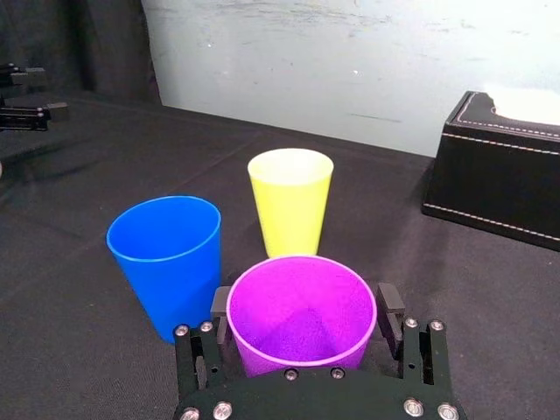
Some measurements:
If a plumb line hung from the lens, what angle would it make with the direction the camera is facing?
about 57°
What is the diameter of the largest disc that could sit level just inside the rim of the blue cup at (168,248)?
about 6.1 cm
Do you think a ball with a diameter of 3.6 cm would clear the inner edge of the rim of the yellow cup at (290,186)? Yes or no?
yes
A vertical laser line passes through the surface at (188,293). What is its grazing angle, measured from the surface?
about 9°
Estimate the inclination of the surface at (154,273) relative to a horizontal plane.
about 85°
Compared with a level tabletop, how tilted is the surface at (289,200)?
about 85°
